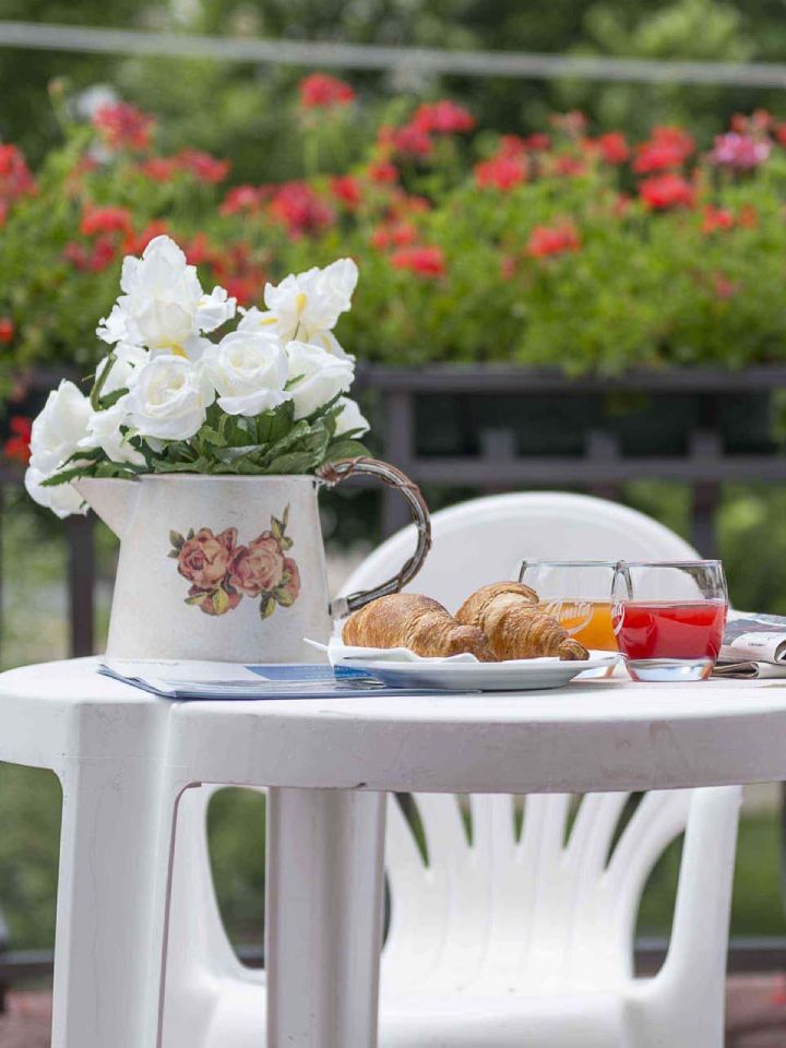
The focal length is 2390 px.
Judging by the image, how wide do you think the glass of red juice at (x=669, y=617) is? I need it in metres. About 0.09 metres.
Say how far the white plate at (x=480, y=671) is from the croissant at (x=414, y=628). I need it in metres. About 0.09 metres.
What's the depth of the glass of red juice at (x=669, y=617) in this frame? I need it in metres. About 1.78 metres.
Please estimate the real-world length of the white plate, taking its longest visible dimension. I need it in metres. About 0.21 metres.
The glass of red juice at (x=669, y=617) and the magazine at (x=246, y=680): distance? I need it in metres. About 0.32 metres.
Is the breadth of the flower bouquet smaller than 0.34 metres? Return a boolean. True
